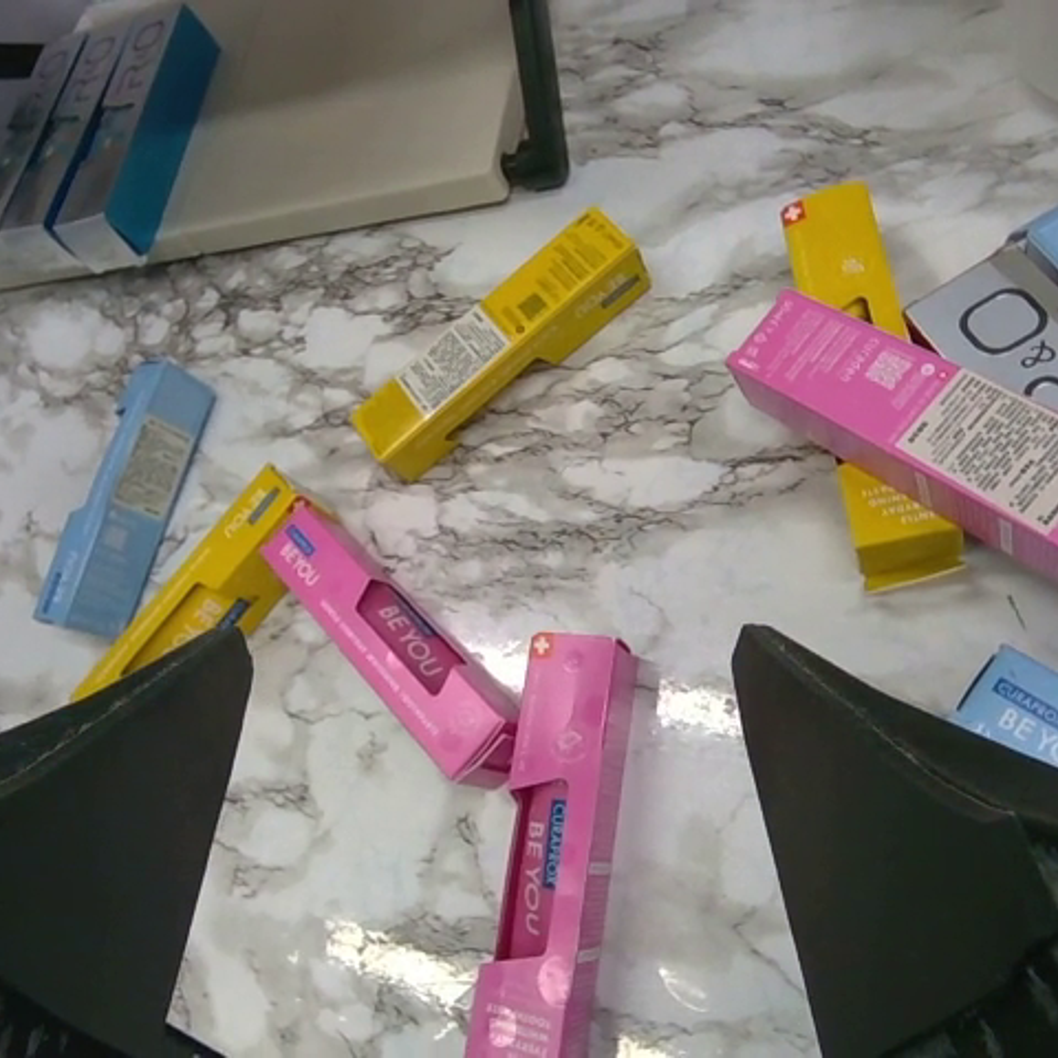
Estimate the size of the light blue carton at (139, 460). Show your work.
Real span ≈ 15.7 cm
Opposite edges: (77, 629), (175, 367)
Span in pixels = √((175 - 77)² + (629 - 367)²) = 280 px
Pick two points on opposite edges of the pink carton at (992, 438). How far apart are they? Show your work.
Real span ≈ 4.4 cm
Opposite edges: (952, 519), (1014, 394)
Span in pixels = √((1014 - 952)² + (519 - 394)²) = 140 px
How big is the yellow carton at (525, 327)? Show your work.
Real span ≈ 15.6 cm
Opposite edges: (376, 454), (630, 239)
Span in pixels = √((630 - 376)² + (454 - 239)²) = 333 px
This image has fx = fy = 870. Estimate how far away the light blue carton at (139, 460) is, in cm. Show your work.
Distance from the camera = focal length × real span / span in pixels = 870 × 15.7 / 280 = 48.8 cm
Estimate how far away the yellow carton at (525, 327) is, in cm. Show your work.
Distance from the camera = focal length × real span / span in pixels = 870 × 15.6 / 333 = 40.8 cm
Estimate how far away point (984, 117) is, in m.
0.388
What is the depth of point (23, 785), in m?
0.083
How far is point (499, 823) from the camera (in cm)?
36.3
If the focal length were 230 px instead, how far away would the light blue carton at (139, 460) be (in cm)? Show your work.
Distance from the camera = focal length × real span / span in pixels = 230 × 15.7 / 280 = 12.9 cm
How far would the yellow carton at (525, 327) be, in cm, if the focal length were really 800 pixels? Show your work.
Distance from the camera = focal length × real span / span in pixels = 800 × 15.6 / 333 = 37.5 cm
